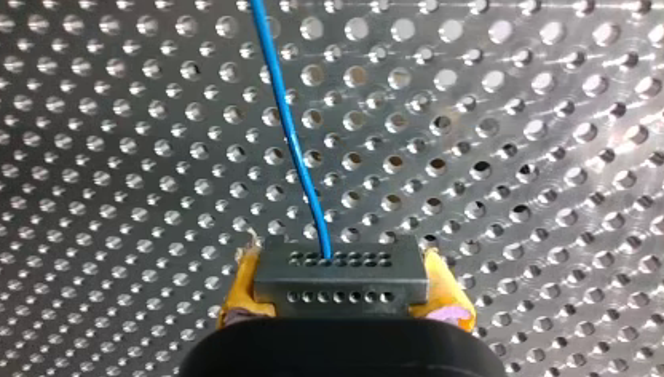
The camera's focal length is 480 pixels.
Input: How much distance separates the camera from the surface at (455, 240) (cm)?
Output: roughly 23.8 centimeters
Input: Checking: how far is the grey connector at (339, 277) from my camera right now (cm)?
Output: roughly 11.1 centimeters
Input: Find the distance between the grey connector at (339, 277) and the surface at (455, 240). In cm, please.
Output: roughly 14.0 centimeters
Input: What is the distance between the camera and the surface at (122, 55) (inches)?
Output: roughly 9.4 inches
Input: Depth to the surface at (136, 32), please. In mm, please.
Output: roughly 233 millimeters
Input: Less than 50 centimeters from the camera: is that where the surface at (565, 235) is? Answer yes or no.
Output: yes
